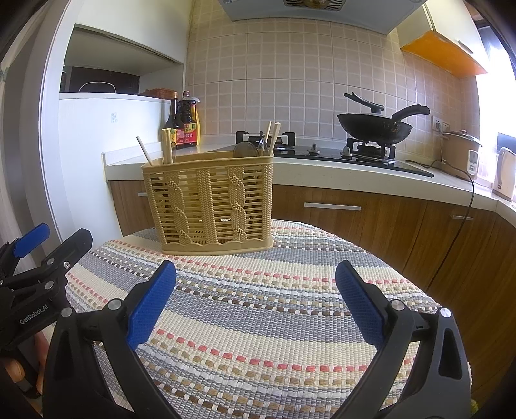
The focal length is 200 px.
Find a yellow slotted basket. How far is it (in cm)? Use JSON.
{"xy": [210, 202], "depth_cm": 26.3}
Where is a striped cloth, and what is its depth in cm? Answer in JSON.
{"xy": [257, 335], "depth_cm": 17.1}
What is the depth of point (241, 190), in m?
0.26
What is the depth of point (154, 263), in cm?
27.3
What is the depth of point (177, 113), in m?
0.78
